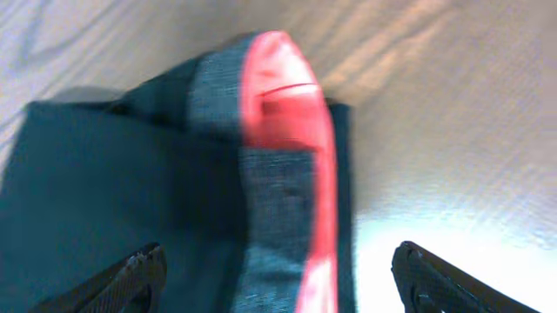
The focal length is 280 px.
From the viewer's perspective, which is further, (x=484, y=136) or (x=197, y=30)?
(x=197, y=30)

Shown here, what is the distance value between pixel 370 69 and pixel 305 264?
132 millimetres

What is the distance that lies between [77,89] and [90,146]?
81 millimetres

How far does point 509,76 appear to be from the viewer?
0.566ft

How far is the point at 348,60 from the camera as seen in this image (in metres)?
0.193

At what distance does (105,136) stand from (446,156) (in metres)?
0.221

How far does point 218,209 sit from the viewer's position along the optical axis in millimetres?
166

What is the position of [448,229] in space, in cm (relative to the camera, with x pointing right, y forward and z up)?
(10.3, 17.2, -4.4)

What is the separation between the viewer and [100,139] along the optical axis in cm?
18.7

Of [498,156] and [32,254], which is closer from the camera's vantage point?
[498,156]

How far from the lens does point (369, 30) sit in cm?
19.2

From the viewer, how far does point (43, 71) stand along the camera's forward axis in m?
0.245

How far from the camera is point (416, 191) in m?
0.177

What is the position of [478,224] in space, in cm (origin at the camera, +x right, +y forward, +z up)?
(11.9, 16.9, -4.1)

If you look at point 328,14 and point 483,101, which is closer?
point 483,101

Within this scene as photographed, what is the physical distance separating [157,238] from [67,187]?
0.077 m

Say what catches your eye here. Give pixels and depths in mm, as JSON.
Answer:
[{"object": "black garment", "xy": [104, 191], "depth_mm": 185}]

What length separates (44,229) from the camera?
19.4 cm
